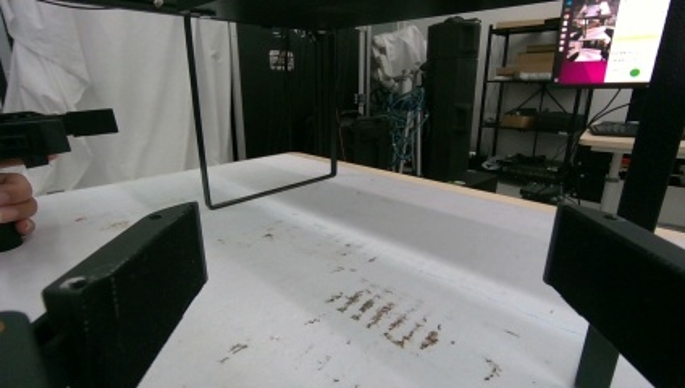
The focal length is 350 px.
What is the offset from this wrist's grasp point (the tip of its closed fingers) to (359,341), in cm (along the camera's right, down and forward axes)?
(0.1, 7.5, 8.1)

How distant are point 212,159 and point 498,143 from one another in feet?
8.384

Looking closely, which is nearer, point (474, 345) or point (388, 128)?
point (474, 345)

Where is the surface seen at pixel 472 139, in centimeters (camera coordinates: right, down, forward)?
(119.2, -48.6, 320.5)

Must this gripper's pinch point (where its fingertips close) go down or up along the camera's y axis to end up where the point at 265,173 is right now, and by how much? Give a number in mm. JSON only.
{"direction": "up", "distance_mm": 36}

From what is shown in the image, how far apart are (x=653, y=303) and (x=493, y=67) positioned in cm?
343.1

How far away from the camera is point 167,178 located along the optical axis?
51.7 centimetres

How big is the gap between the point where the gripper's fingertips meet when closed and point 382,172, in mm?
434

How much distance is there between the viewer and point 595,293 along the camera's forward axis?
0.255ft

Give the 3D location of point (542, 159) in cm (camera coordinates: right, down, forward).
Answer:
(164.0, -27.7, 286.6)

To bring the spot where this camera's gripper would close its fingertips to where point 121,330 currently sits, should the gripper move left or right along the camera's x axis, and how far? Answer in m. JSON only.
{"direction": "left", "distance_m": 0.047}

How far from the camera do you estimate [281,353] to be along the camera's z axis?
0.186 m

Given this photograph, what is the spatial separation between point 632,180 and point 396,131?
90.76 inches

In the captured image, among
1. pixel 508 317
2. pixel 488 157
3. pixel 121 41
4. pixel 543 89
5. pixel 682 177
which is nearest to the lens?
pixel 508 317

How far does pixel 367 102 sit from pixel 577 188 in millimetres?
1596

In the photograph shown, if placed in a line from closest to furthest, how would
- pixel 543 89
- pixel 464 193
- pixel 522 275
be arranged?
pixel 522 275
pixel 464 193
pixel 543 89

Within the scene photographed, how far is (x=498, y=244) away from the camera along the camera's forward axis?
30.4 centimetres

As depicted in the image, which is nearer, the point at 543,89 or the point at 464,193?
the point at 464,193

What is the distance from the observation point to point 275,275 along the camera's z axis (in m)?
0.259

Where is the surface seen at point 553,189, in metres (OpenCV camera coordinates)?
(0.931, -0.013, 1.539)

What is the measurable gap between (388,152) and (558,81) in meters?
1.059

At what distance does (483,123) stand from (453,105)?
809mm

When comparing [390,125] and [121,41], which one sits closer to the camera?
[121,41]

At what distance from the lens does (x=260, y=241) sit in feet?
1.031

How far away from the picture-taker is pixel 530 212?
37.1 centimetres

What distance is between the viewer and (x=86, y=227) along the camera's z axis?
346 mm

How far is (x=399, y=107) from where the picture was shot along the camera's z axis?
2.437 metres
